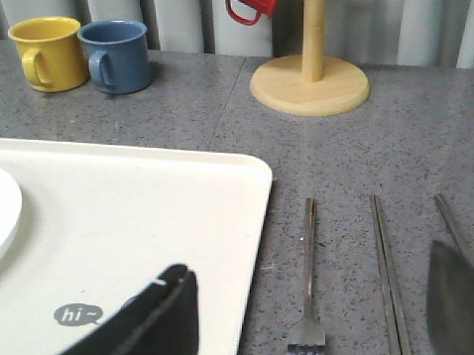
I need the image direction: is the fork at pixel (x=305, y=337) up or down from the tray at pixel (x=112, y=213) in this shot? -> down
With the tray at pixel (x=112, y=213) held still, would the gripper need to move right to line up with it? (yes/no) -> no
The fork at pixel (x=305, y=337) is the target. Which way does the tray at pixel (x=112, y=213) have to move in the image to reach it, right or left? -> right
